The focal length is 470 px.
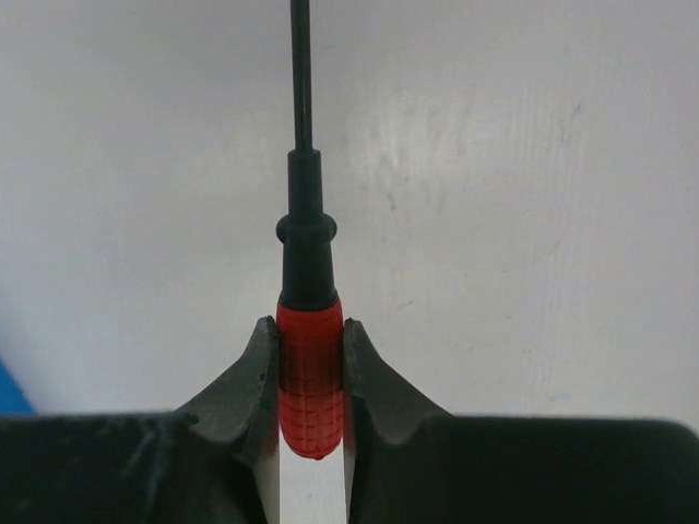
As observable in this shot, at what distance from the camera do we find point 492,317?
0.311 metres

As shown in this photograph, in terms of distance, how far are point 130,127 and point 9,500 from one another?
0.255 m

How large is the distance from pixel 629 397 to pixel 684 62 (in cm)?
22.1

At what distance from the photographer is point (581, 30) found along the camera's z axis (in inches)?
9.72

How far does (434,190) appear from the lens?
27.5 cm

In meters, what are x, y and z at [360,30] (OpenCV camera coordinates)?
(0.006, -0.117, 0.239)

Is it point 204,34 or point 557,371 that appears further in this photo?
point 557,371

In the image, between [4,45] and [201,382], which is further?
[201,382]

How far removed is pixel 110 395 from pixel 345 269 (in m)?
0.187

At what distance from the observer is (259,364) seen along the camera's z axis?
9.9 cm

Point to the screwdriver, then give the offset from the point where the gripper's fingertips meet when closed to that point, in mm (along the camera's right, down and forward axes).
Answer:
(309, 361), offset (0, 8, -22)

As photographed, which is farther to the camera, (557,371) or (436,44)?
(557,371)

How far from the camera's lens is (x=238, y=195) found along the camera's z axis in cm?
26.7

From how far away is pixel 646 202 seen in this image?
28.7cm

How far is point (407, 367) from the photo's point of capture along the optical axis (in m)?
0.323

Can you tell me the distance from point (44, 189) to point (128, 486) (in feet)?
0.928

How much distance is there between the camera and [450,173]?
0.889 feet

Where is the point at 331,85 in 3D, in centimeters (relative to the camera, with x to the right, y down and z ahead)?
(-1.0, -9.3, 24.8)
